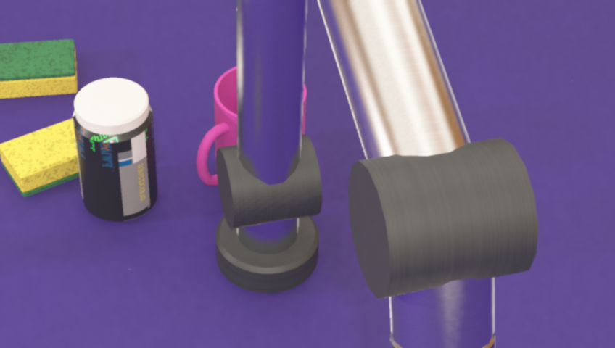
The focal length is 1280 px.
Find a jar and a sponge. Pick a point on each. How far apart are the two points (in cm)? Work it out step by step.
Jar: at (115, 149), depth ≈ 118.3 cm
Sponge: at (41, 158), depth ≈ 127.5 cm
Offset in the image plane ≈ 8.8 cm
Depth offset = 127.5 - 118.3 = 9.2 cm
Straight-line distance = √(offset in the image plane² + depth offset²) = √(8.8² + 9.2²) = 12.7 cm
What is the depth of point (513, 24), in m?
1.514
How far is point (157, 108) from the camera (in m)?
1.382
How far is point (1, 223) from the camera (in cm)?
124.8
